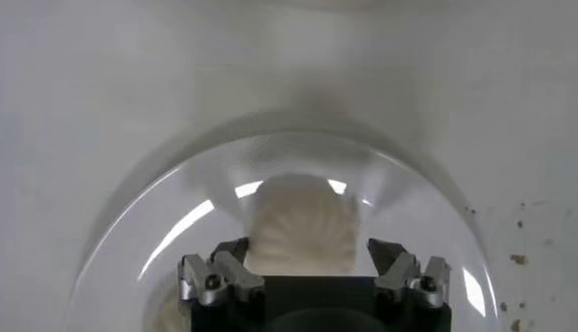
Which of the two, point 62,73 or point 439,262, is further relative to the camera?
point 62,73

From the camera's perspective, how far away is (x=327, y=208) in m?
0.239

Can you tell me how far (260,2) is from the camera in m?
0.252

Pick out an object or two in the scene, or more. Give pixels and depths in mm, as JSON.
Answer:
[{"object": "baozi", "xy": [302, 226], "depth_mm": 238}]

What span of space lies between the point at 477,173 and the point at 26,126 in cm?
34.9

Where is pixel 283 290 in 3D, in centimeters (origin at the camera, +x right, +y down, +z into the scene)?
(-0.3, 5.9, 15.3)

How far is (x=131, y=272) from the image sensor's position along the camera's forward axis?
0.225 meters

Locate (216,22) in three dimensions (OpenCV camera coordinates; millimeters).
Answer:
(-55, -109, 249)

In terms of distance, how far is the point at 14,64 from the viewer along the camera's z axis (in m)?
0.236

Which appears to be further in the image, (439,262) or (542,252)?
(542,252)

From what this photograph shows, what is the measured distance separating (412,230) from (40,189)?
0.902ft

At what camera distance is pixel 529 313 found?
0.271m

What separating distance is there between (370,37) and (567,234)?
239 mm

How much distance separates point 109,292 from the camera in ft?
0.728

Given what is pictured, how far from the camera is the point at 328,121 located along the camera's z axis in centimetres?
25.6

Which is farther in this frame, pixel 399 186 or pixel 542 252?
pixel 542 252

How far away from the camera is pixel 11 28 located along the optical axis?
237 mm

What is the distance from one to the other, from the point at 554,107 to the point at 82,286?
392 millimetres
